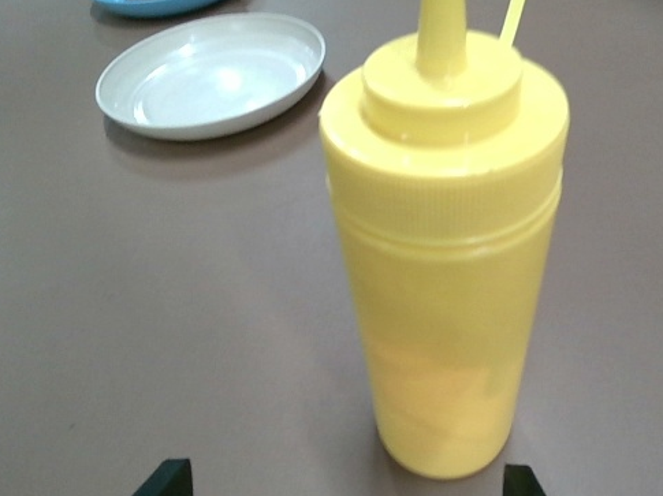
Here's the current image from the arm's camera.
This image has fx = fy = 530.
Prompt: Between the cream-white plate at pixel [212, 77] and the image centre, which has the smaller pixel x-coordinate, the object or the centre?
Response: the object

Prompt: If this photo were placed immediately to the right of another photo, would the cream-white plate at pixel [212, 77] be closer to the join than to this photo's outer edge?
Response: yes

